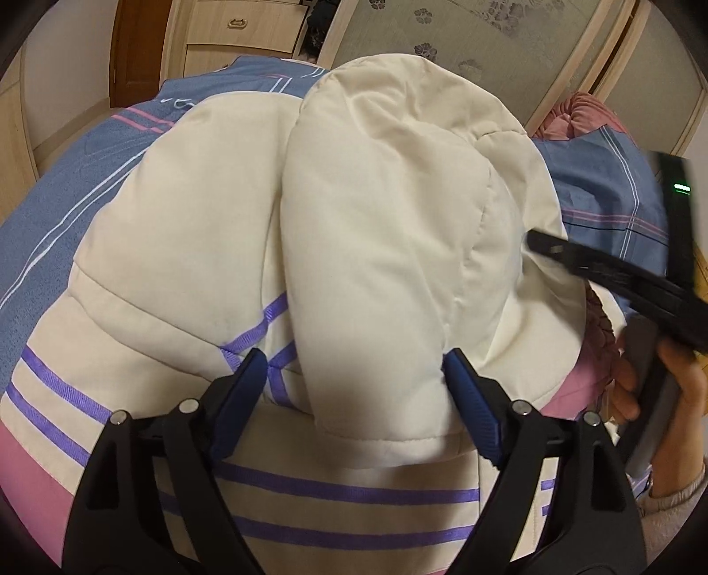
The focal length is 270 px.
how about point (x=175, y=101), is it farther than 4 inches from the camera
yep
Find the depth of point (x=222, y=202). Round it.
4 inches
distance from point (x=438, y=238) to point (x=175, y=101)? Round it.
12 inches
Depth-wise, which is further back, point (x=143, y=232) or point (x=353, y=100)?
point (x=353, y=100)
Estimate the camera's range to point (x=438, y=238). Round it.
4 inches
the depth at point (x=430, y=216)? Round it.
4 inches
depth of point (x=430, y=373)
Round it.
4 inches
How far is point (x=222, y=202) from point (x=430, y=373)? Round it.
4 inches
